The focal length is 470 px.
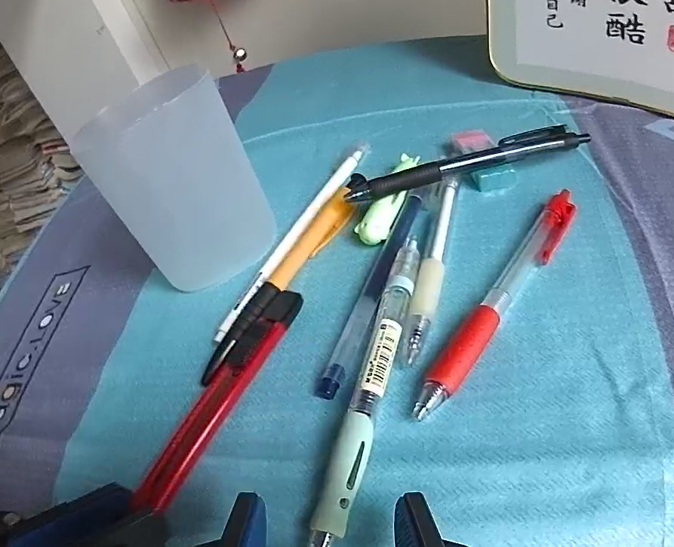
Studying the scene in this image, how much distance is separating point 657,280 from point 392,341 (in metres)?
0.118

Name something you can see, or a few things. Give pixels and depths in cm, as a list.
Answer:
- black pen (469, 164): 21.9 cm
- red pen (491, 315): 16.2 cm
- pale green pen (354, 450): 13.7 cm
- blue pen (370, 291): 19.4 cm
- red utility knife (211, 413): 17.0 cm
- frosted plastic cup (174, 193): 19.4 cm

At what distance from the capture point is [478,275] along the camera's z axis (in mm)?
190

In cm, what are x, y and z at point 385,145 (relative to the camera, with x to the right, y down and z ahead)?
(2.9, -8.1, 28.2)

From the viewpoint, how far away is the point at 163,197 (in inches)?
7.62

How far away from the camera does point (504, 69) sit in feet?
0.995

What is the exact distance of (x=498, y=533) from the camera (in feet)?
0.376

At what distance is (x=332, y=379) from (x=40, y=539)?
0.395 ft

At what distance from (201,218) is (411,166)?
0.111 meters

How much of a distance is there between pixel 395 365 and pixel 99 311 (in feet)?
0.584

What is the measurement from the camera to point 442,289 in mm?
189

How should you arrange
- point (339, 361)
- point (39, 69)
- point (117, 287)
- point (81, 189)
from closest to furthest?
point (339, 361) < point (117, 287) < point (81, 189) < point (39, 69)

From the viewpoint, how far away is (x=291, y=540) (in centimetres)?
12.9

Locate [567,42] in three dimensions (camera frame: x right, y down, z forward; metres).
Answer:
(0.156, -0.172, 0.270)

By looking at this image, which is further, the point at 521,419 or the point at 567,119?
the point at 567,119

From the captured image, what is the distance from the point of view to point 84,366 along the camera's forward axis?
217 mm

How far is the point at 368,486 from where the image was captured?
0.137 m

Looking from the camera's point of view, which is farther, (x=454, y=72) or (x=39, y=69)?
(x=39, y=69)
